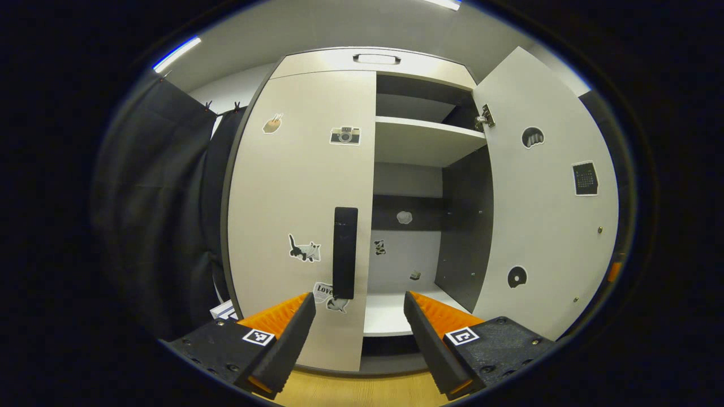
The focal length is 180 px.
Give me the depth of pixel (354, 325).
252 mm

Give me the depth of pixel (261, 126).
270 mm

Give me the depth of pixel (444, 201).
537 mm

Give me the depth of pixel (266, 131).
270 mm

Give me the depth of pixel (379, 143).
391 mm

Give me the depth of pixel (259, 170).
264 mm

